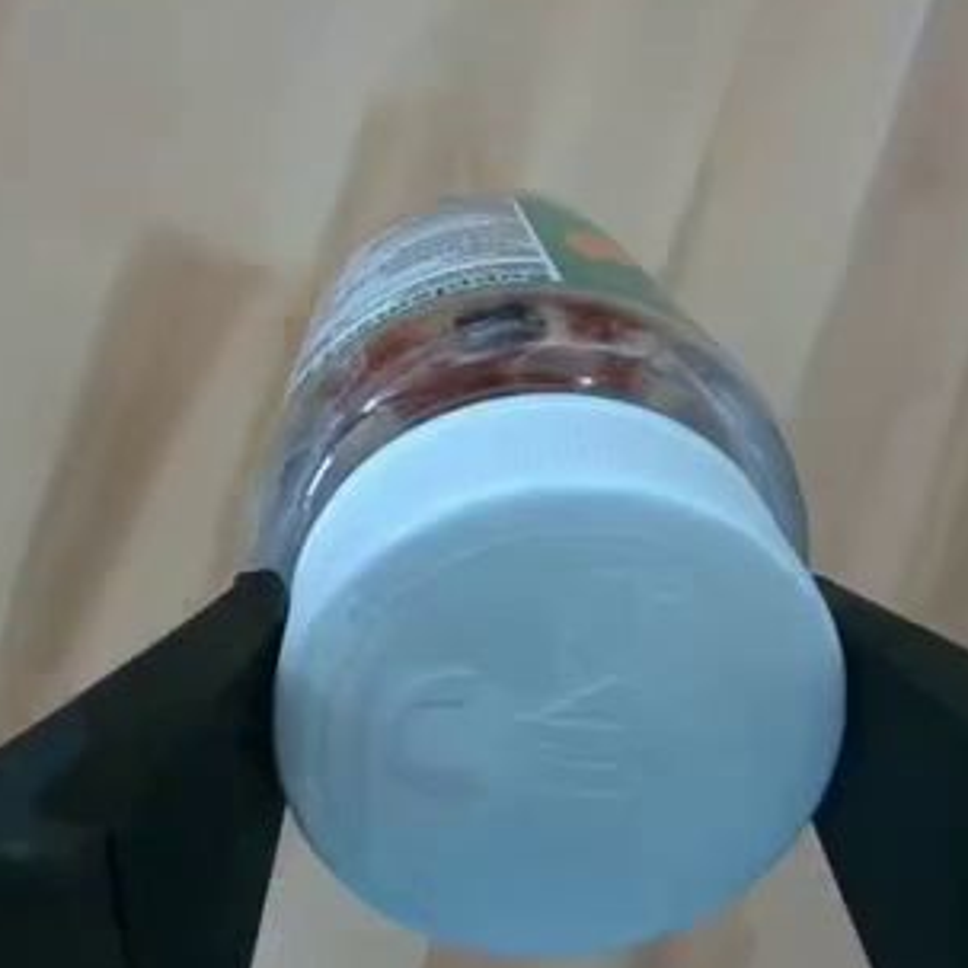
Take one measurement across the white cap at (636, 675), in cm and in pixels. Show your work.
True span ≈ 4.7 cm
Opposite edges: (279, 675), (841, 675)
Span in the image = 841 − 279 = 562 px
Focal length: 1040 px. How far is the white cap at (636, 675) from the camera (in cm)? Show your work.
Distance from the camera = focal length × true span / span in the image = 1040 × 4.7 / 562 = 8.7 cm
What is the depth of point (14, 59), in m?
0.248
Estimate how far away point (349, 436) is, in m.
0.103
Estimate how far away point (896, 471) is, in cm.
28.3
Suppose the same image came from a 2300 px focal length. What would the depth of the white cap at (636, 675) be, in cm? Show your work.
Distance from the camera = focal length × true span / span in the image = 2300 × 4.7 / 562 = 19.2 cm
